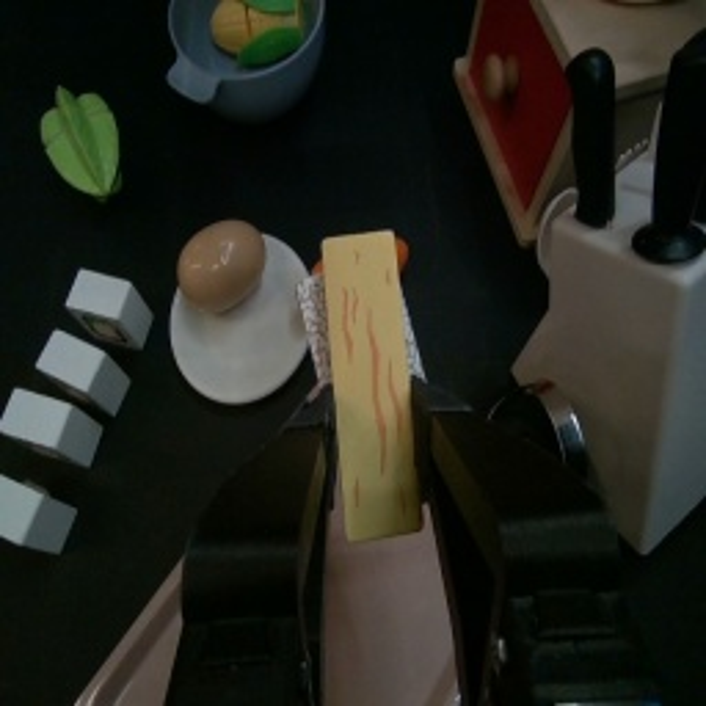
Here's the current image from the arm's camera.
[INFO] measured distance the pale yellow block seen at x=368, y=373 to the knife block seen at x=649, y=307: 5.3 inches.
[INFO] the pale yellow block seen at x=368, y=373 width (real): 0.9 inches.
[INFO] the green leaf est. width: 2.1 inches.
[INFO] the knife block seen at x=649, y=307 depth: 7.3 inches.
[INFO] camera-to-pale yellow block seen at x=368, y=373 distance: 5.2 inches.
